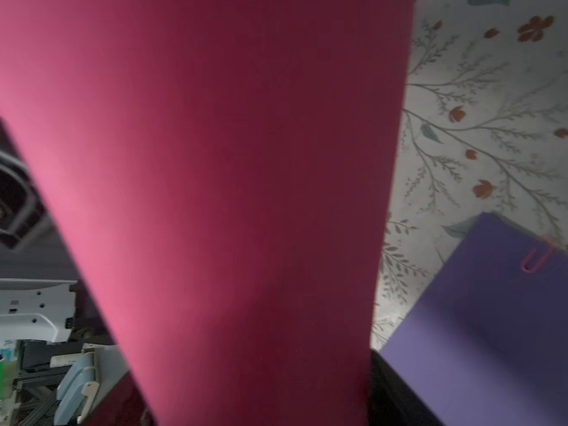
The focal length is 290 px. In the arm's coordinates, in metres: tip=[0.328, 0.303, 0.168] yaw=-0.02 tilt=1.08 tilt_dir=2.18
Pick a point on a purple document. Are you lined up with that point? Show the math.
Purple document: at (541, 359)
Spot straight below the gripper: (436, 339)
Error right in the picture: about 0.052 m
Error up in the picture: about -0.006 m
Picture right, in the arm's axes = (cos(yaw), sin(yaw)) = (cos(-0.02), sin(-0.02)) = (1.000, -0.020)
Picture up, in the arm's axes = (-sin(yaw), cos(yaw)) = (0.020, 1.000)
Move = error right * picture right + error up * picture up = 0.052 * (1.000, -0.020) + (-0.006) * (0.020, 1.000) = (0.052, -0.007) m
Target = tip + move = (0.328, 0.303) + (0.052, -0.007) = (0.380, 0.296) m
Length of the move = sqrt(0.052^2 + (-0.007)^2) = 0.052 m
Lined up (within 0.02 m)? 0.052 >= 0.02, so no
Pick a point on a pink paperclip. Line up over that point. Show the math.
Pink paperclip: at (541, 262)
Spot straight below the gripper: (436, 339)
Error right in the picture: about 0.063 m
Error up in the picture: about 0.042 m
Picture right, in the arm's axes = (cos(yaw), sin(yaw)) = (cos(-0.02), sin(-0.02)) = (1.000, -0.020)
Picture up, in the arm's axes = (-sin(yaw), cos(yaw)) = (0.020, 1.000)
Move = error right * picture right + error up * picture up = 0.063 * (1.000, -0.020) + 0.042 * (0.020, 1.000) = (0.064, 0.041) m
Target = tip + move = (0.328, 0.303) + (0.064, 0.041) = (0.392, 0.344) m
Length of the move = sqrt(0.064^2 + 0.041^2) = 0.076 m
Lined up before the move (within 0.02 m)? 0.076 >= 0.02, so no
